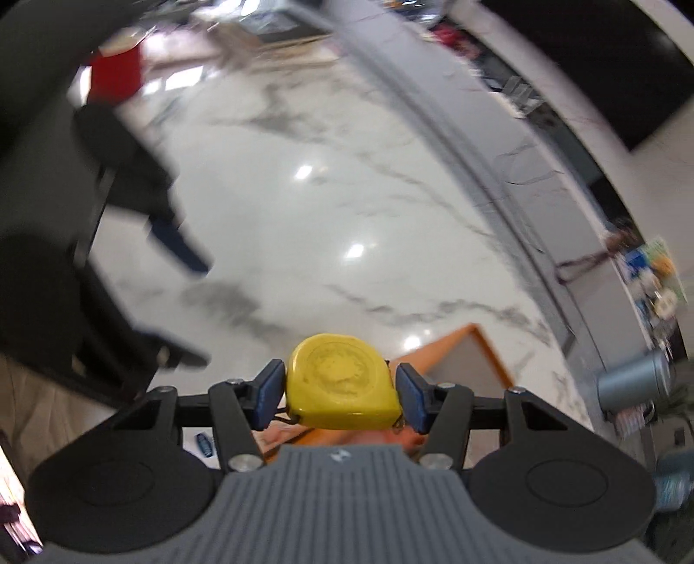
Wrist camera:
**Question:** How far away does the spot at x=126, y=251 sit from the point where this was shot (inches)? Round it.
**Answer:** Estimated at 11 in.

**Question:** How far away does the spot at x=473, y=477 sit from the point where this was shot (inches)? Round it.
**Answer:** Estimated at 2 in.

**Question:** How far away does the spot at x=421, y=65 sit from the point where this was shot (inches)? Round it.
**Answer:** Estimated at 61 in.

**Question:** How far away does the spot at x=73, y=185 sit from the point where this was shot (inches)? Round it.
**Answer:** Estimated at 4 in.

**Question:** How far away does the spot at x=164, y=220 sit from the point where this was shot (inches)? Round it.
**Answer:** Estimated at 6 in.

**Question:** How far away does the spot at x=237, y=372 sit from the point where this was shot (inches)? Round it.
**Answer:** Estimated at 11 in.

